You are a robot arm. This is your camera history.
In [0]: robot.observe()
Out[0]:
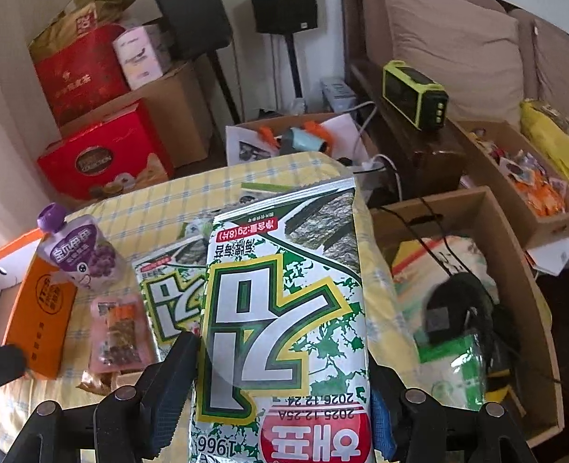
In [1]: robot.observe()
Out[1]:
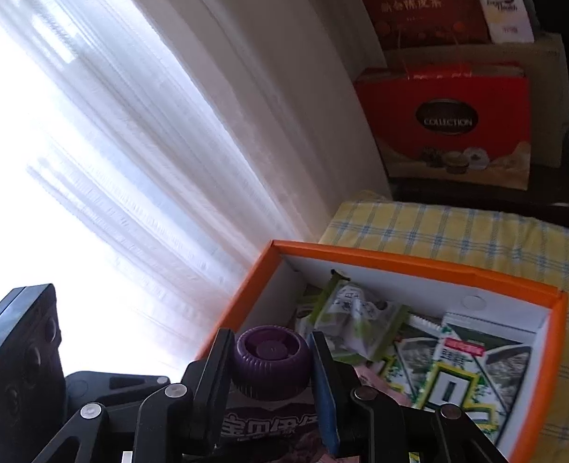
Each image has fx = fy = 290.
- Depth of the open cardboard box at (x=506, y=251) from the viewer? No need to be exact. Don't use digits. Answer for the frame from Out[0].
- thirty-four centimetres
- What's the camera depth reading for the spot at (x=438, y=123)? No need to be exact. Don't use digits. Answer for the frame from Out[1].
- forty-four centimetres
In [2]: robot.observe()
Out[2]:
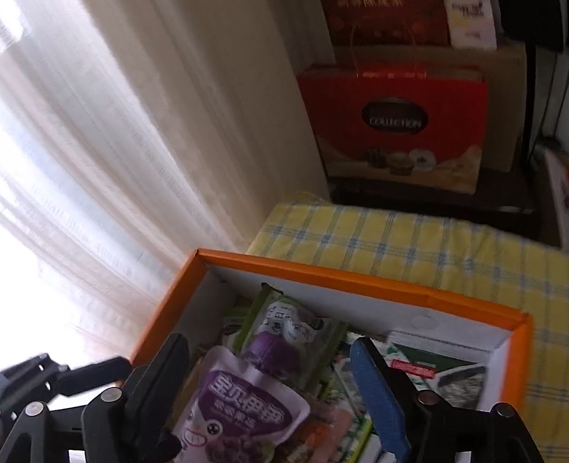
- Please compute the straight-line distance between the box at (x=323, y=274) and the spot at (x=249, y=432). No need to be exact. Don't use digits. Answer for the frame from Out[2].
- eleven centimetres
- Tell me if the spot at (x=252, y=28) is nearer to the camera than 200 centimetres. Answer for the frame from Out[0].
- yes
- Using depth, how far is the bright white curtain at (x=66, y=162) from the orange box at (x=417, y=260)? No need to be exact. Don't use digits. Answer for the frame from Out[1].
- thirty-seven centimetres
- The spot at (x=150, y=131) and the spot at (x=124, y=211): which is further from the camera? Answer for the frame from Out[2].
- the spot at (x=124, y=211)
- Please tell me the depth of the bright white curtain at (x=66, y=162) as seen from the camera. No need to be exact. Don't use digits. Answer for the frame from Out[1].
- twenty-six centimetres
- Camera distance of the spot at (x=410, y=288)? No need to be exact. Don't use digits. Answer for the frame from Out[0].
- forty-three centimetres
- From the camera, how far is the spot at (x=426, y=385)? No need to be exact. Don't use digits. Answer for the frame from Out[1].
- seventeen centimetres
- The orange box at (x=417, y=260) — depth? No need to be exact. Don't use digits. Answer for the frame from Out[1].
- eighteen centimetres
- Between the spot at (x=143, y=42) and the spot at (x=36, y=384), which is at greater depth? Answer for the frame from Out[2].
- the spot at (x=143, y=42)
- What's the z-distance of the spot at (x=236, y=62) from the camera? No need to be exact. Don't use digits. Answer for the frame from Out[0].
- eighty-nine centimetres
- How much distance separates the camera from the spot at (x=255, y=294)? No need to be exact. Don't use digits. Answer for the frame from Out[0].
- eleven centimetres
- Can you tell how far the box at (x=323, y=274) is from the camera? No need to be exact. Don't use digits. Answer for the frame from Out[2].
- eighteen centimetres
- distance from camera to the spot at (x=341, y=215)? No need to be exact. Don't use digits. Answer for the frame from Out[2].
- thirty-one centimetres
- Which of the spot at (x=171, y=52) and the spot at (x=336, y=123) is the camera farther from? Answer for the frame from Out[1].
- the spot at (x=336, y=123)
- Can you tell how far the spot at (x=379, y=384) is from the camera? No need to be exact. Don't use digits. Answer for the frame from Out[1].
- eighteen centimetres
